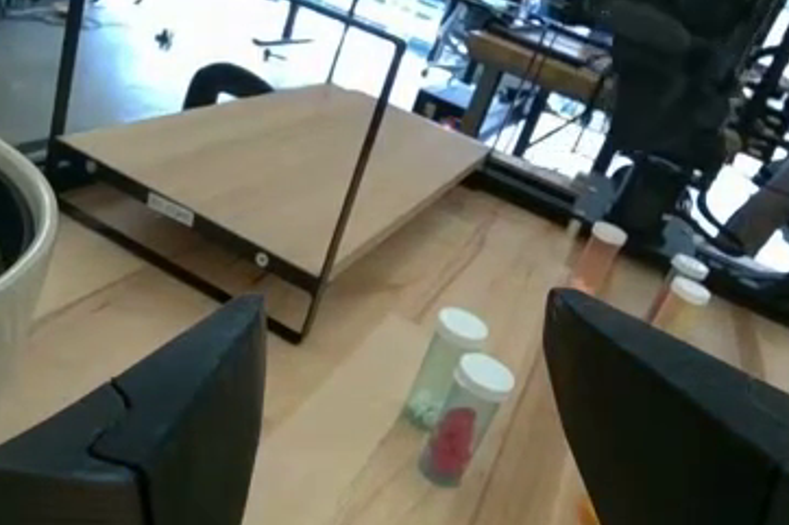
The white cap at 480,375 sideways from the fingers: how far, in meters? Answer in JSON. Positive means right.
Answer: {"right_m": 0.053}
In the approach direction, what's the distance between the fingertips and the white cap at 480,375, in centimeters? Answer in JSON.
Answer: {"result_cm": 17.9}
